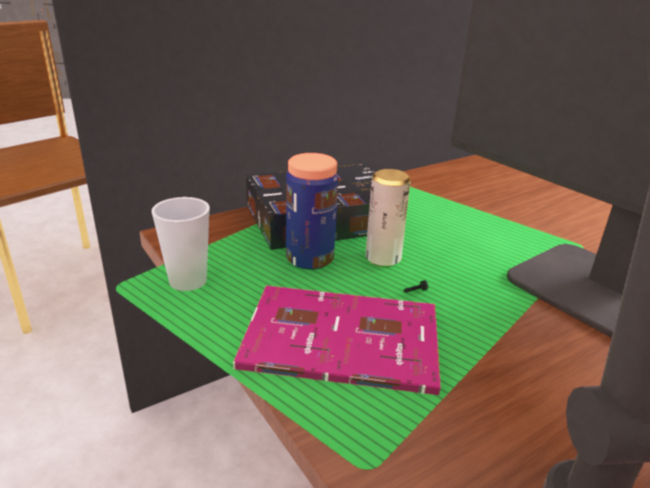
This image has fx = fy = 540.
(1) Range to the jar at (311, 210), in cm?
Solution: approx. 72.0 cm
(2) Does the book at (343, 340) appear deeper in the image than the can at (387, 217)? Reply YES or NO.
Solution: NO
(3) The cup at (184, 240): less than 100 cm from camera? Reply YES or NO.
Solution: YES
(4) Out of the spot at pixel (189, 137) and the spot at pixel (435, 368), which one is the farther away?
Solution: the spot at pixel (189, 137)
